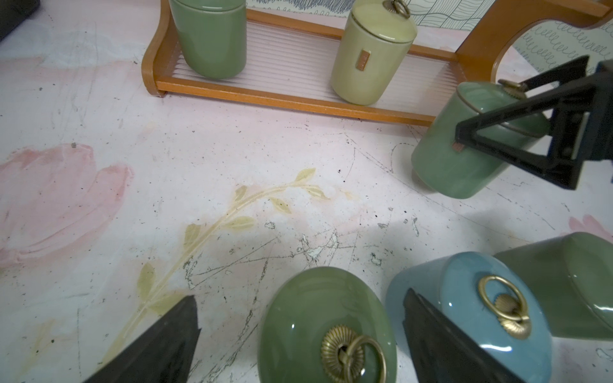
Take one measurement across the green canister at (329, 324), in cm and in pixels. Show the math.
Actual size ≈ 7.0 cm
Endpoints: (263, 324), (390, 324)
Size in the image = 390 − 263 = 127 px
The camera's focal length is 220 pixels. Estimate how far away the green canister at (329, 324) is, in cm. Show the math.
Distance from the camera = focal length × actual size / size in the image = 220 × 7.0 / 127 = 12.1 cm
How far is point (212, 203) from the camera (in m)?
0.211
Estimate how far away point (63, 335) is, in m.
0.149
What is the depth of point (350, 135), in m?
0.289
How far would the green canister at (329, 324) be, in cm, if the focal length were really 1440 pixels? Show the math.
Distance from the camera = focal length × actual size / size in the image = 1440 × 7.0 / 127 = 79.4 cm
